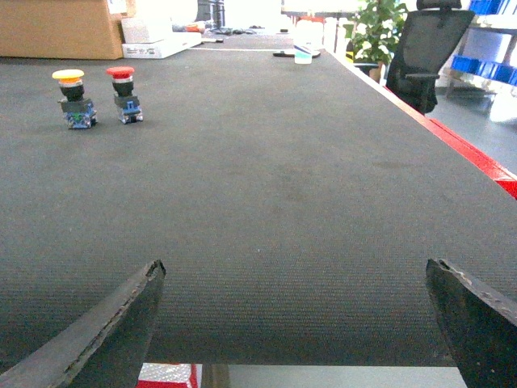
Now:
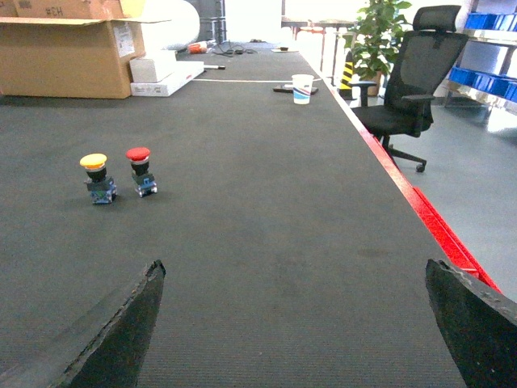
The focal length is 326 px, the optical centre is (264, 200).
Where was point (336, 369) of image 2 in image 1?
[356, 264]
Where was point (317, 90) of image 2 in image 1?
[320, 54]
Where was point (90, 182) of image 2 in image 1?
[64, 101]
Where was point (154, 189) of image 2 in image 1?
[140, 117]
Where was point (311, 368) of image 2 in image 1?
[324, 263]
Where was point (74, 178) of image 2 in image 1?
[51, 110]
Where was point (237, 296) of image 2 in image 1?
[231, 199]
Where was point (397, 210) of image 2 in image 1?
[414, 135]
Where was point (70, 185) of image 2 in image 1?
[46, 116]
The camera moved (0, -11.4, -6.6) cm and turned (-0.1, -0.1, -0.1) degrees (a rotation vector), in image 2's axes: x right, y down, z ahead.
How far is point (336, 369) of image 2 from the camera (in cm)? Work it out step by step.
Match in image 1: (356, 264)
Lens distortion: small
Corrected for the turn = (356, 264) rotated by (0.1, 0.1, 0.1) degrees = (356, 264)
Parallax in y = 264 - 369 = -105 px
Pixels from centre = 264 - 200 = 64 px
Depth = (focal length * move down - pixels from centre * move ahead) / parallax = (326 * (-11.4) - 64 * (-6.6)) / (-105) = (-3716.4 - (-422.4)) / (-105) = -3294 / (-105) = 31.4 cm
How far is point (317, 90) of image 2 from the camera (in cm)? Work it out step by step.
Match in image 1: (320, 54)
Lens distortion: small
Corrected for the turn = (320, 54) rotated by (0.1, 0.1, 0.1) degrees = (321, 53)
Parallax in y = 53 - 90 = -37 px
Pixels from centre = 53 - 200 = -147 px
Depth = (focal length * move down - pixels from centre * move ahead) / parallax = (326 * (-11.4) - (-147) * (-6.6)) / (-37) = (-3716.4 - 970.2) / (-37) = -4686.6 / (-37) = 126.7 cm
